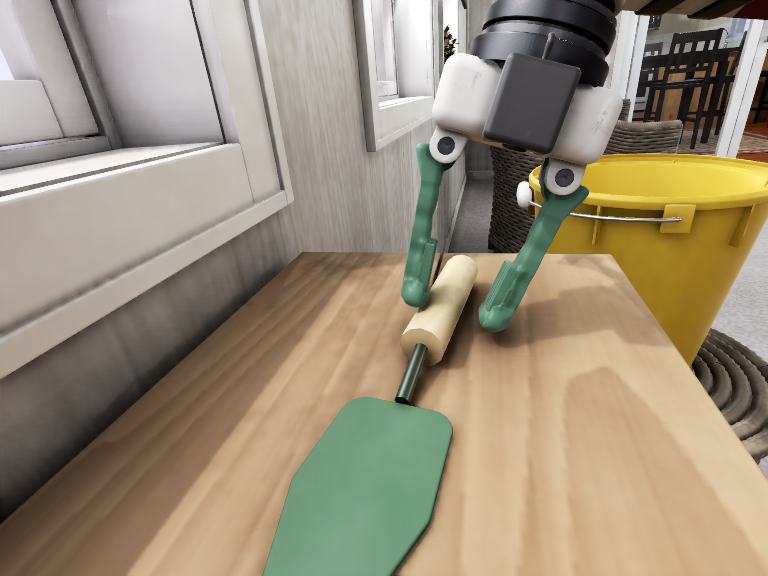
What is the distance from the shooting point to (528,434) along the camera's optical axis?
0.181m

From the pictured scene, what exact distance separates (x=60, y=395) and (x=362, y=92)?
610 millimetres

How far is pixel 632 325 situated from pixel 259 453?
9.06 inches

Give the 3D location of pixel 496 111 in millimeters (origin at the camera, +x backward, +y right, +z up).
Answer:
(-176, 50, 78)

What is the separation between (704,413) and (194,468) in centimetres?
23.4

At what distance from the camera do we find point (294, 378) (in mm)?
232

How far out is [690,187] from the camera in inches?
23.08

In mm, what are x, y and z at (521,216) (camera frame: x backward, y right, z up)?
(-1733, 597, 310)

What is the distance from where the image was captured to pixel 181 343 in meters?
0.288

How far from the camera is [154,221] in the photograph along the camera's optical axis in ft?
0.801

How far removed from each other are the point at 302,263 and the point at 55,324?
22.4 centimetres

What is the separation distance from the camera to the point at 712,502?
0.479 ft

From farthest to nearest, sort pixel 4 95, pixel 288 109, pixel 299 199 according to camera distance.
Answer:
pixel 299 199 → pixel 288 109 → pixel 4 95

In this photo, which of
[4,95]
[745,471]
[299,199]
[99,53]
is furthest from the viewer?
[299,199]

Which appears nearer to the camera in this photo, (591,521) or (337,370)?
(591,521)

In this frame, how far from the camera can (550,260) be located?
35.0 cm

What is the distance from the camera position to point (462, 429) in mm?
187

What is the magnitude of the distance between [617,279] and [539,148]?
18.0cm

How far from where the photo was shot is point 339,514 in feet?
0.495

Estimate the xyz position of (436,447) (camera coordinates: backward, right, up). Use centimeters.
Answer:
(-17.5, 2.3, -7.0)

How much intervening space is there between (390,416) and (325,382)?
0.049 meters

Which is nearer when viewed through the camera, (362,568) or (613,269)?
(362,568)

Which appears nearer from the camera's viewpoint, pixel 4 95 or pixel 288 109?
pixel 4 95
